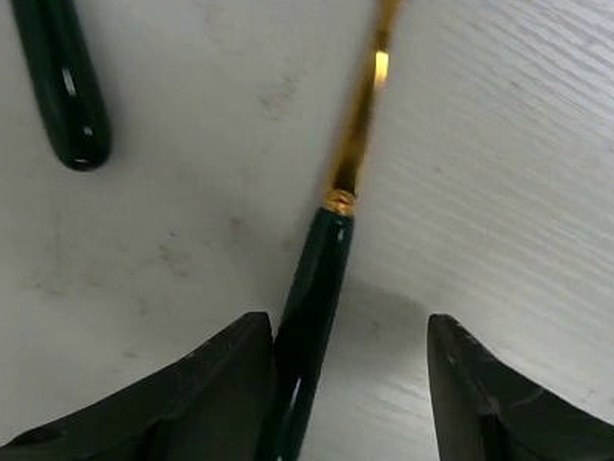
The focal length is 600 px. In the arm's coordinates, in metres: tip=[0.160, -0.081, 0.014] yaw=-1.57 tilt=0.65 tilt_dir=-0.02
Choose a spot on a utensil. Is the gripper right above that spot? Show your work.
Utensil: at (57, 56)
Spot straight below the gripper: (357, 312)
Offset right in the image ≈ -0.066 m
Offset up in the image ≈ 0.064 m
Image right, in the arm's axes = (cos(yaw), sin(yaw)) = (cos(-1.57), sin(-1.57)) = (0.001, -1.000)
Image up, in the arm's axes = (-sin(yaw), cos(yaw)) = (1.000, 0.001)
Move = offset right × image right + offset up × image up = -0.066 × (0.001, -1.000) + 0.064 × (1.000, 0.001) = (0.064, 0.066) m
Target = tip + move = (0.160, -0.081) + (0.064, 0.066) = (0.224, -0.015) m
Distance to move = √(0.064² + 0.066²) = 0.092 m
Lined up (within 0.02 m)? 0.092 ≥ 0.02, so no
